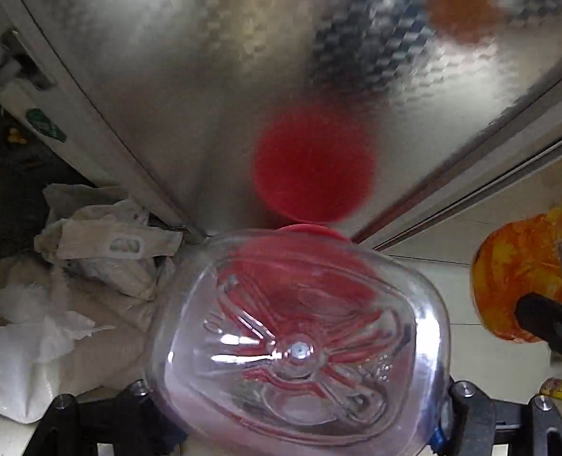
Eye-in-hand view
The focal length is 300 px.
Q1. what depth is the surface at (x=295, y=41) at
(in meters) Round it. Number only.
A1. 0.13

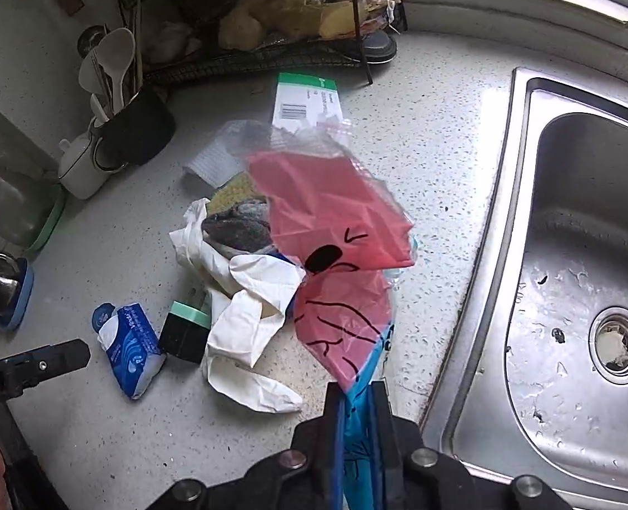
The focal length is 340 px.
Q2. what depth is the surface at (x=499, y=413) at
(in meters) Round it. Number only.
A2. 0.16

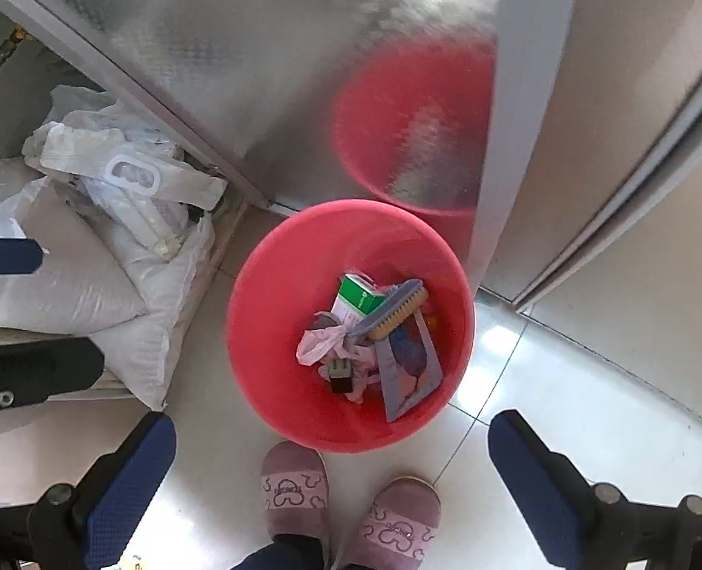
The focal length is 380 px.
Q3. what depth is the surface at (x=87, y=407) at
(in meters) Round it. Number only.
A3. 0.43

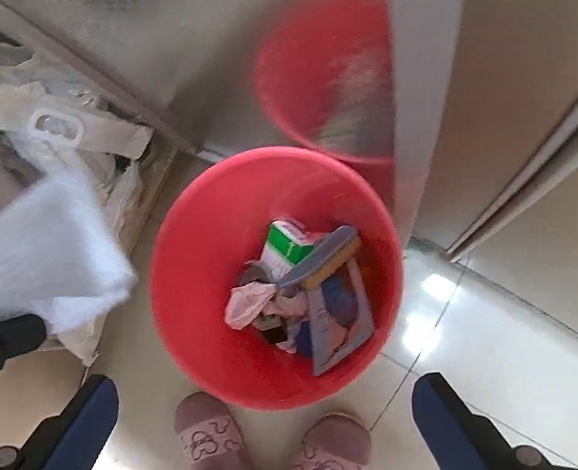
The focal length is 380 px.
Q4. what depth is the surface at (x=196, y=245) at
(in meters) Round it. Number only.
A4. 0.37

